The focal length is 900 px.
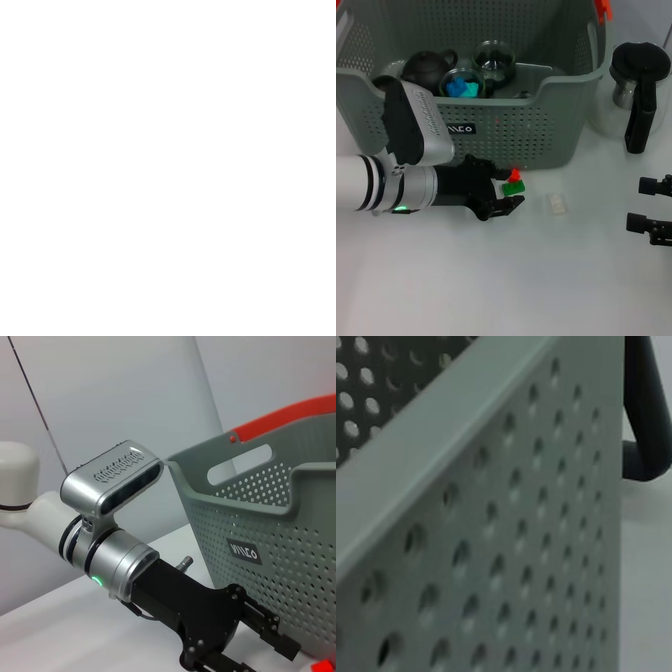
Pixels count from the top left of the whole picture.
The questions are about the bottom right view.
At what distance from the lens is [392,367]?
0.269 meters

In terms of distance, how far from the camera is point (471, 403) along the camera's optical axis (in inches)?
4.30

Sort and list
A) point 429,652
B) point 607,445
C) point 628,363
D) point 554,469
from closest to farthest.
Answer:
point 429,652 → point 554,469 → point 607,445 → point 628,363

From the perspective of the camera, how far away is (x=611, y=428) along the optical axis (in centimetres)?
19.2

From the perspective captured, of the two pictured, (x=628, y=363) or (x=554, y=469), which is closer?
(x=554, y=469)

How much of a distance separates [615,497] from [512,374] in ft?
0.314

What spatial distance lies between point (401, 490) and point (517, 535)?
5.9 cm

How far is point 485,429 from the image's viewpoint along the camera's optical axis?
13.1 centimetres

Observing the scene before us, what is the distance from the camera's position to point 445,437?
10.3cm

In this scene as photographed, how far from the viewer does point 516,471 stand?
5.73 inches

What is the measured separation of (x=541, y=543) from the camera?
161 mm

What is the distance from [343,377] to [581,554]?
0.127 meters

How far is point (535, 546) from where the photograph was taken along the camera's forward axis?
15.8 cm

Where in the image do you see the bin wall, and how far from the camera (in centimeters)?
(370,623), 11.0 centimeters

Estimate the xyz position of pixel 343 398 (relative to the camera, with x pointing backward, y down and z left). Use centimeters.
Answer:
(-28.8, -3.4, 5.1)

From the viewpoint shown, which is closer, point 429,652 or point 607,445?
point 429,652

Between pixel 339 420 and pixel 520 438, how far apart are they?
15.8 cm

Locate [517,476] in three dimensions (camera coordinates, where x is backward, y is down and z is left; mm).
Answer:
(-146, -4, -2)
